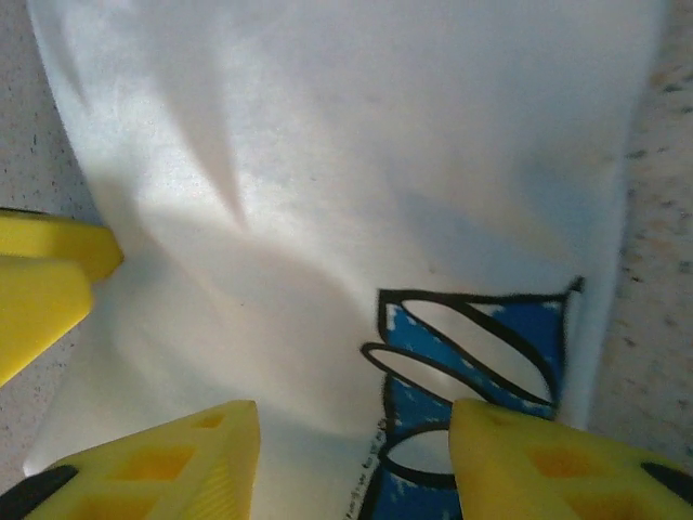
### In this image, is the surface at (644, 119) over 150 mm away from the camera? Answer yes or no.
no

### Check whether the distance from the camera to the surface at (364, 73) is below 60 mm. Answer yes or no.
no

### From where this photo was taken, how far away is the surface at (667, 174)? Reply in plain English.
It's roughly 83 mm from the lens.

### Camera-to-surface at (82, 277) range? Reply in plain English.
Looks like 112 mm.

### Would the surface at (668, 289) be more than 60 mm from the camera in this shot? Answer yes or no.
yes

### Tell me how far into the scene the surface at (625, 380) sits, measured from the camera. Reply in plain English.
Depth: 88 mm.

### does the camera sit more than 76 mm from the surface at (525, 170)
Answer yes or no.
yes

